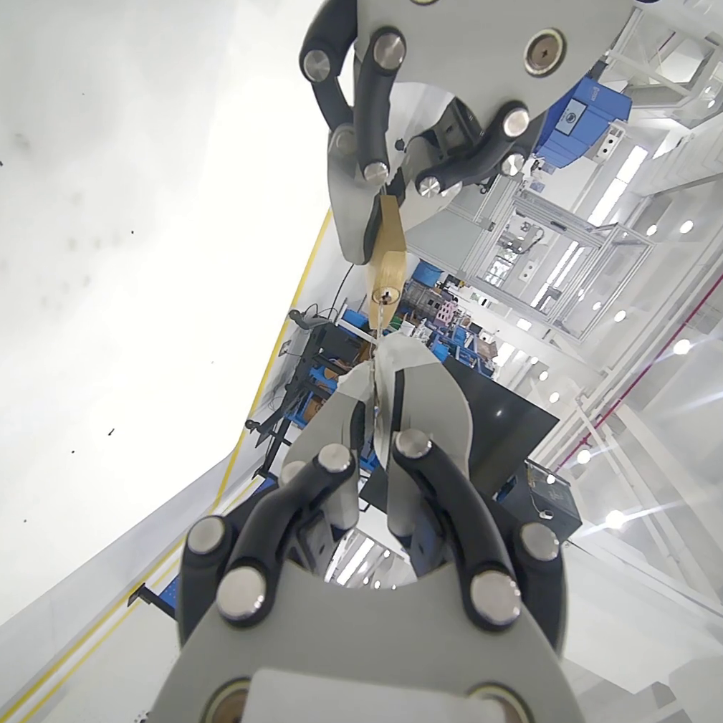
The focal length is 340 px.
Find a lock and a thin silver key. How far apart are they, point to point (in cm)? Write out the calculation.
Lock: at (390, 266), depth: about 12.7 cm
Thin silver key: at (382, 319), depth: about 14.4 cm
Difference across the image: about 1.8 cm
Depth difference = 14.4 - 12.7 = 1.7 cm
Straight-line distance = sqrt(difference across the image^2 + depth difference^2) = sqrt(1.8^2 + 1.7^2) = 2.5 cm
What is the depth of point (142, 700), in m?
1.863
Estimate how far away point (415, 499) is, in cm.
8.5
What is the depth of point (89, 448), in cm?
32.8
